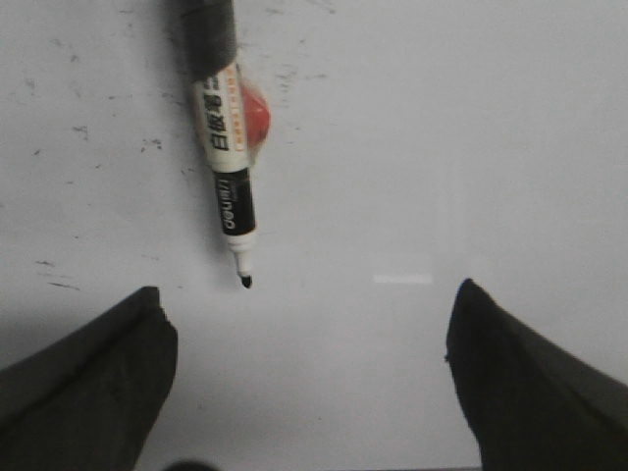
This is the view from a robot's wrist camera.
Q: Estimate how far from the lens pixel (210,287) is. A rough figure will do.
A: 25 centimetres.
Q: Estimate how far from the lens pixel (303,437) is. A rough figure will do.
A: 31 centimetres.
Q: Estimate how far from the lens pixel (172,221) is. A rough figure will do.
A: 23 centimetres.
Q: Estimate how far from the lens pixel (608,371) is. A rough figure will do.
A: 30 centimetres.
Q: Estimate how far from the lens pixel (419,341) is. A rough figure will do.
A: 28 centimetres.
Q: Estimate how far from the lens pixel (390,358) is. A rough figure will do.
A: 28 centimetres.
